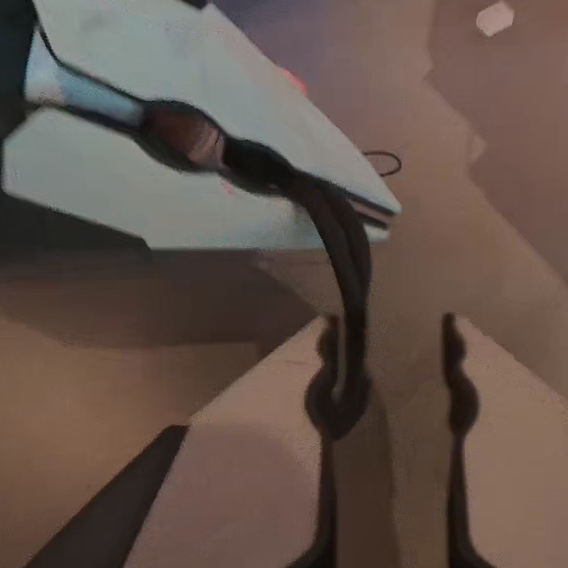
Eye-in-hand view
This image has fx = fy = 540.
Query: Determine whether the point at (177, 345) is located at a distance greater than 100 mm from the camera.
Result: Yes.
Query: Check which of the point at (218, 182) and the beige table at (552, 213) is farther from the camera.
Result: The beige table at (552, 213).
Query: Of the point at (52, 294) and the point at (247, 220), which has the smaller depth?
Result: The point at (247, 220).
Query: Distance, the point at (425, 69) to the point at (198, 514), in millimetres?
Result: About 272 mm.
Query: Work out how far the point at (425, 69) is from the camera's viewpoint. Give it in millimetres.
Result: About 292 mm.
